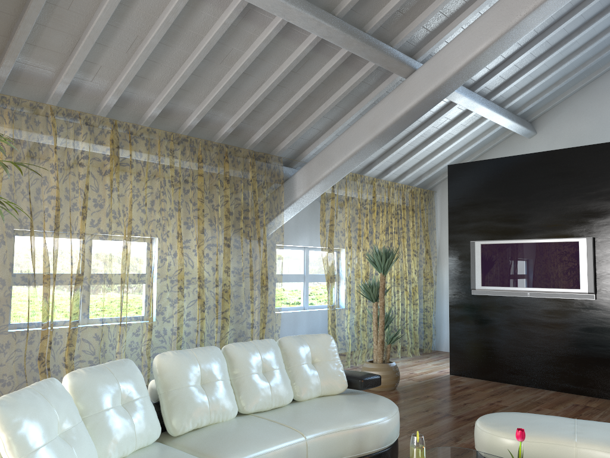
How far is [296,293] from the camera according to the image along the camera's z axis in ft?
25.2

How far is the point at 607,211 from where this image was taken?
17.7 feet

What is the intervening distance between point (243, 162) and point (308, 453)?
8576mm

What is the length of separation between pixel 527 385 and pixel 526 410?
109 centimetres

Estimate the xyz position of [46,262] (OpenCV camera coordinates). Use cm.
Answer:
(-832, 106, 1698)

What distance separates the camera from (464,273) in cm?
643

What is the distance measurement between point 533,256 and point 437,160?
2.56 meters

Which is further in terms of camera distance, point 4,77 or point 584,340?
point 584,340

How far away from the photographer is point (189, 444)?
2.67m

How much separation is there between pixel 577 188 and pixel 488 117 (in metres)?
1.54

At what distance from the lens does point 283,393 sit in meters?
3.33

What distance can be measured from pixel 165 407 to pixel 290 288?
4862 mm

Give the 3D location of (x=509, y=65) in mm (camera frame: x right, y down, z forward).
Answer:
(2351, -1884, 6088)

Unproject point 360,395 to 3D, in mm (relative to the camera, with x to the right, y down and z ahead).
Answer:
(384, 1160, 3680)

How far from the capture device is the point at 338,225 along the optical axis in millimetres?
13052

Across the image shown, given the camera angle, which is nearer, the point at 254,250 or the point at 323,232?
the point at 254,250

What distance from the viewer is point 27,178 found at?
933cm

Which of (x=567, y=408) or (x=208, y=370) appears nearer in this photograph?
(x=208, y=370)

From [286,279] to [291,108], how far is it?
284 centimetres

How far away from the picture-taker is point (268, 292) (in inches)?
449

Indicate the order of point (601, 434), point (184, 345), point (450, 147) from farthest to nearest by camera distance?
point (184, 345), point (450, 147), point (601, 434)

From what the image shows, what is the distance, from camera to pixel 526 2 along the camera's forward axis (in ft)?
14.7

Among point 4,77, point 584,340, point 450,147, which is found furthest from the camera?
point 450,147
